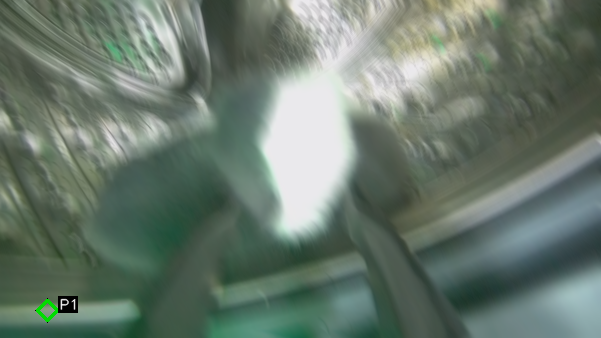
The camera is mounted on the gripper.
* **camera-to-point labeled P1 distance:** 8.4 centimeters
